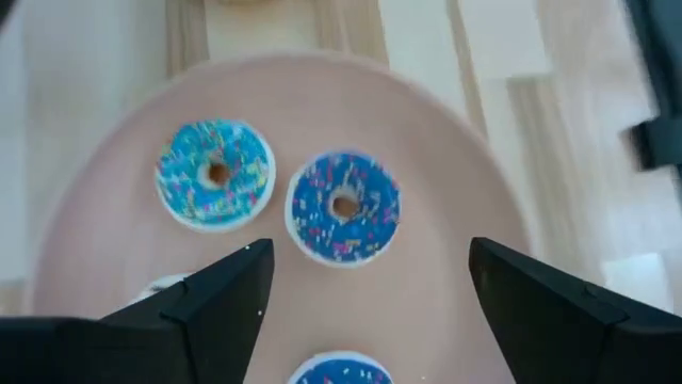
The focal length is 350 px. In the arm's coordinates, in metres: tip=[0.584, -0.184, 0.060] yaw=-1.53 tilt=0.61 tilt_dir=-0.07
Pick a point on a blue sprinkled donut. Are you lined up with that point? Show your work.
Blue sprinkled donut: at (214, 201)
Where the gripper would land, going straight down: (368, 259)
Gap right in the image ~ -0.056 m
Gap up in the image ~ 0.020 m
Image right, in the arm's axes = (cos(yaw), sin(yaw)) = (cos(-1.53), sin(-1.53)) = (0.041, -0.999)
Image up, in the arm's axes = (-sin(yaw), cos(yaw)) = (0.999, 0.041)
Move = gap right * image right + gap up * image up = -0.056 * (0.041, -0.999) + 0.020 * (0.999, 0.041) = (0.018, 0.057) m
New position = tip + move = (0.584, -0.184) + (0.018, 0.057) = (0.602, -0.127) m
Length of the move = sqrt(0.018**2 + 0.057**2) = 0.060 m
Lined up (within 0.02 m)? 0.060 >= 0.02, so no
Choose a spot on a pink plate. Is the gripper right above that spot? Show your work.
Pink plate: at (391, 309)
Where the gripper would land, going straight down: (368, 259)
Gap right in the image ~ 0.012 m
Gap up in the image ~ -0.019 m
Image right, in the arm's axes = (cos(yaw), sin(yaw)) = (cos(-1.53), sin(-1.53)) = (0.041, -0.999)
Image up, in the arm's axes = (-sin(yaw), cos(yaw)) = (0.999, 0.041)
Move = gap right * image right + gap up * image up = 0.012 * (0.041, -0.999) + (-0.019) * (0.999, 0.041) = (-0.018, -0.013) m
New position = tip + move = (0.584, -0.184) + (-0.018, -0.013) = (0.566, -0.197) m
Length of the move = sqrt((-0.018)**2 + (-0.013)**2) = 0.022 m
Lined up (within 0.02 m)? 0.022 >= 0.02, so no
